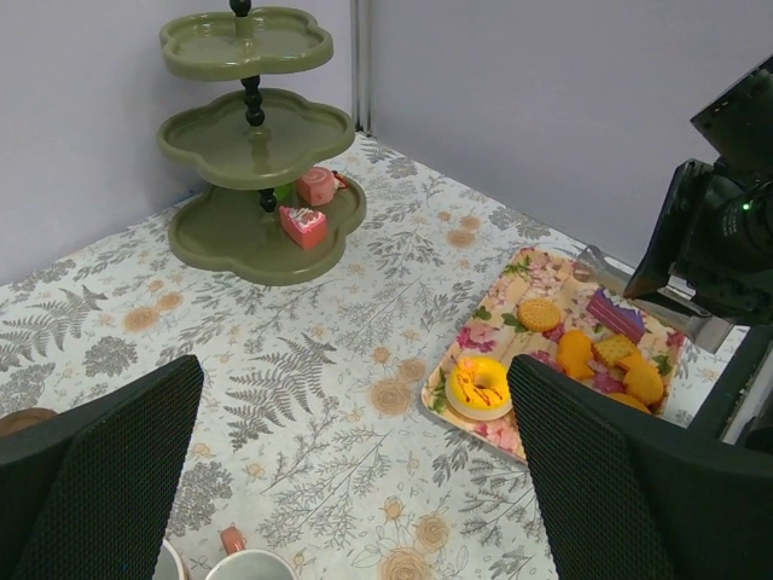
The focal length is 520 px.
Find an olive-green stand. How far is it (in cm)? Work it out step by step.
Location: (254, 138)
Opposite edges: (164, 153), (355, 131)
Apparent size = √((355 - 164)² + (153 - 131)²) = 192 px
Real size ≈ 23.1 cm
Depth = focal length · real size / apparent size = 520 · 23.1 / 192 = 62.6 cm
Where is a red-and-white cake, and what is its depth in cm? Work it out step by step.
Location: (303, 222)
Opposite edges: (281, 226), (328, 231)
Apparent size = √((328 - 281)² + (231 - 226)²) = 47 px
Real size ≈ 6.6 cm
Depth = focal length · real size / apparent size = 520 · 6.6 / 47 = 73.0 cm
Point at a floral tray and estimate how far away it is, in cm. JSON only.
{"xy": [495, 337], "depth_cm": 59.0}
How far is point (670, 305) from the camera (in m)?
0.426
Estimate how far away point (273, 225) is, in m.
0.732
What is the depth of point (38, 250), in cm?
67.7
